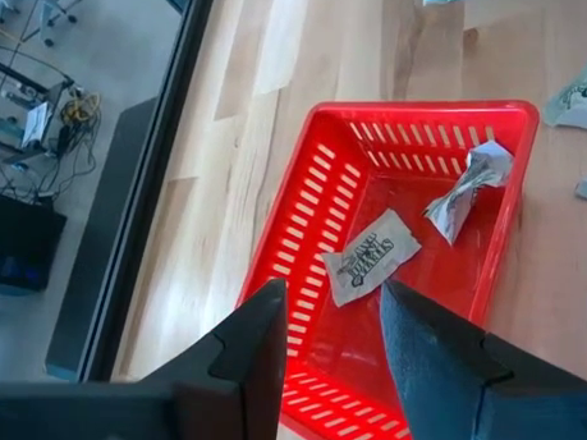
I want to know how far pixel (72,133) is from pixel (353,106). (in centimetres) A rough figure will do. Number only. 303
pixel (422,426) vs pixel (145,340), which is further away pixel (145,340)
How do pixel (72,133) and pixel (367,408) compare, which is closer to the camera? pixel (367,408)
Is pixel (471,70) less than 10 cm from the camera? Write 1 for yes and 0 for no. 0
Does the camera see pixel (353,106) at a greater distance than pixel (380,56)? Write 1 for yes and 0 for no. 0
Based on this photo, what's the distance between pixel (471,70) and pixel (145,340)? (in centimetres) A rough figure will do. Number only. 30
